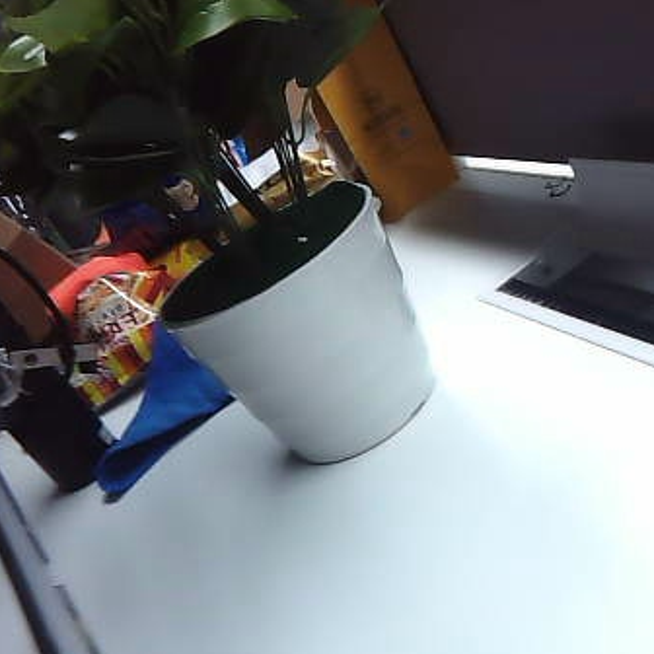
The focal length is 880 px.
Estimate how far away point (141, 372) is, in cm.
93.4
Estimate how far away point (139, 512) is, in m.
0.690
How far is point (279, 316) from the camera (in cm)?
51.7
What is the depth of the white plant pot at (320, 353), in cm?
56.0
